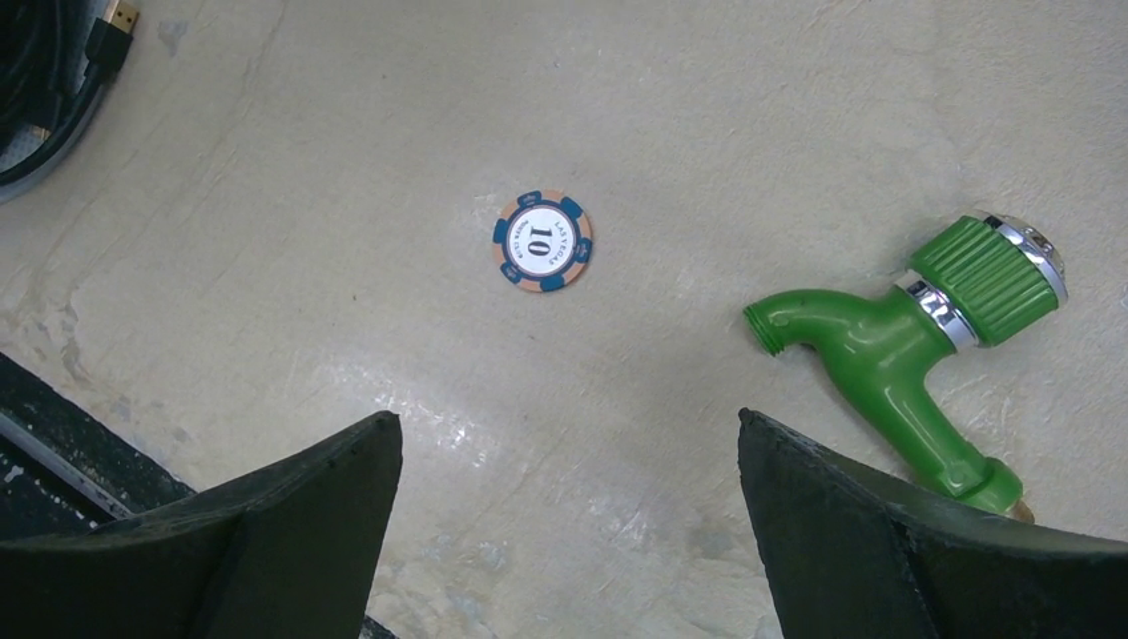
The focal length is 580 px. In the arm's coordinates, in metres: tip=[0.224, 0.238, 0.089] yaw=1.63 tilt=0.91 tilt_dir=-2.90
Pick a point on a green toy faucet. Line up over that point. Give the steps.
Green toy faucet: at (981, 285)
Where the gripper would land: (615, 410)
Error right in the image ≈ 0.114 m
Error up in the image ≈ 0.039 m
Image right, in the arm's axes = (cos(yaw), sin(yaw)) = (cos(1.63), sin(1.63)) = (-0.059, 0.998)
Image up, in the arm's axes = (-sin(yaw), cos(yaw)) = (-0.998, -0.059)
Move = error right · image right + error up · image up = 0.114 · (-0.059, 0.998) + 0.039 · (-0.998, -0.059) = (-0.046, 0.111) m
Goal = tip + move = (0.224, 0.238) + (-0.046, 0.111) = (0.178, 0.349) m
Distance to move = √((-0.046)² + 0.111²) = 0.120 m
Lined up already (within 0.02 m)? 0.120 ≥ 0.02, so no
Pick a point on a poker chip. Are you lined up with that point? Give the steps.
Poker chip: at (542, 229)
Where the gripper would land: (615, 410)
Error right in the image ≈ -0.027 m
Error up in the image ≈ 0.070 m
Image right, in the arm's axes = (cos(yaw), sin(yaw)) = (cos(1.63), sin(1.63)) = (-0.059, 0.998)
Image up, in the arm's axes = (-sin(yaw), cos(yaw)) = (-0.998, -0.059)
Move = error right · image right + error up · image up = -0.027 · (-0.059, 0.998) + 0.070 · (-0.998, -0.059) = (-0.068, -0.031) m
Goal = tip + move = (0.224, 0.238) + (-0.068, -0.031) = (0.156, 0.207) m
Distance to move = √((-0.068)² + (-0.031)²) = 0.075 m
Lined up (within 0.02 m)? 0.075 ≥ 0.02, so no
